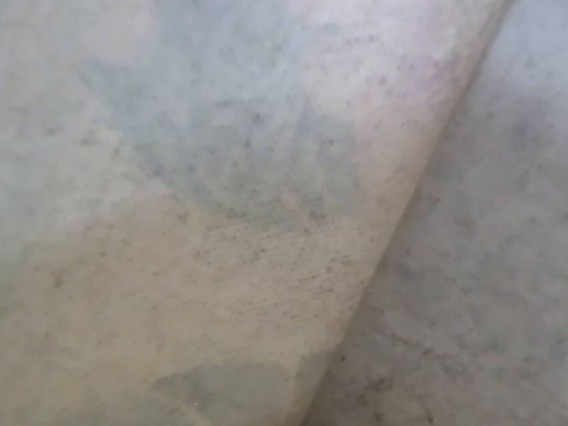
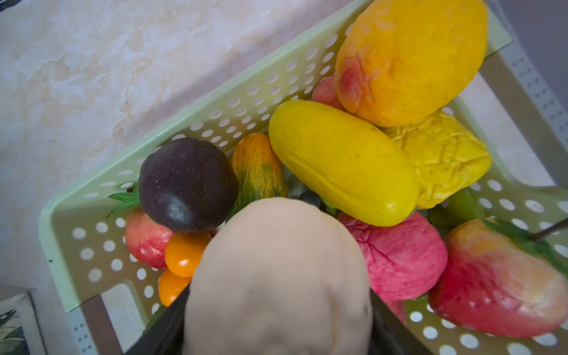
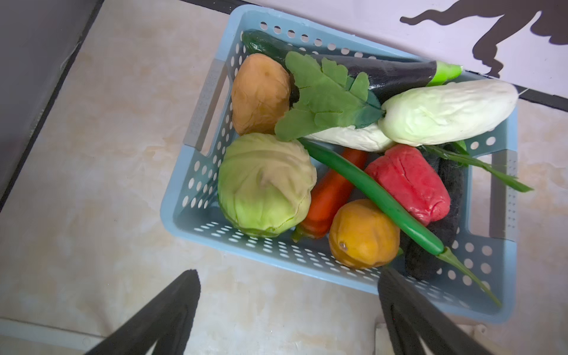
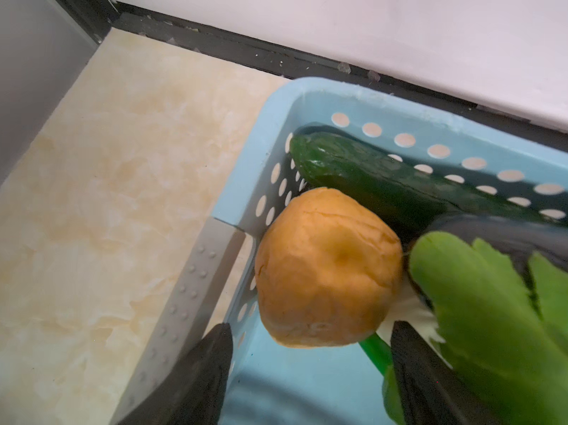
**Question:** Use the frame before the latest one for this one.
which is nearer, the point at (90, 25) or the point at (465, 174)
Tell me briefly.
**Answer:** Going with the point at (465, 174).

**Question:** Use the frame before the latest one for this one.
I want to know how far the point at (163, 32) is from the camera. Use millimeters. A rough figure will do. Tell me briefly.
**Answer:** Looks like 273 millimeters.

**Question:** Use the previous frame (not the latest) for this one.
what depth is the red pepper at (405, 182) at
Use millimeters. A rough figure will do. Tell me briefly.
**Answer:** Maybe 185 millimeters.

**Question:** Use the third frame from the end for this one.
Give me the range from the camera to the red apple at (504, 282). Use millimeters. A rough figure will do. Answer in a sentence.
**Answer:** It's roughly 100 millimeters from the lens.

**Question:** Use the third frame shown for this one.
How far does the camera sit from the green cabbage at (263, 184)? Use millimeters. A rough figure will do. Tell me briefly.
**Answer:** 156 millimeters from the camera.

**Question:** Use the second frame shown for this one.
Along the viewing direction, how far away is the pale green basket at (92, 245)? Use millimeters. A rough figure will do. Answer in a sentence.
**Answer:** The pale green basket at (92, 245) sits about 141 millimeters away.

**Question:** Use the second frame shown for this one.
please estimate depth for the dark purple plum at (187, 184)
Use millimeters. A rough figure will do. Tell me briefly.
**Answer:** About 112 millimeters from the camera.

